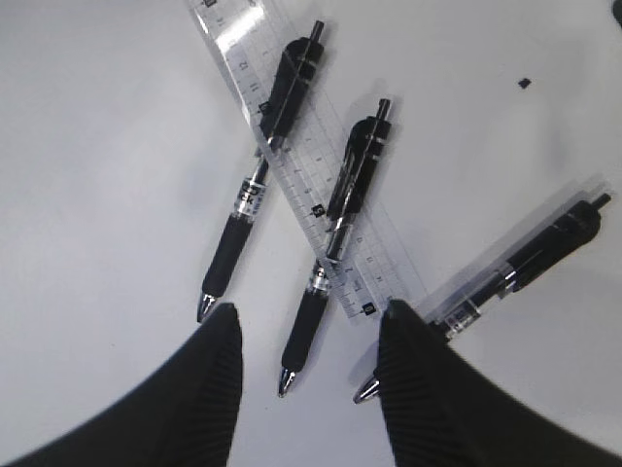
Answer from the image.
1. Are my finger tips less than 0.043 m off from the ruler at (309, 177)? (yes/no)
no
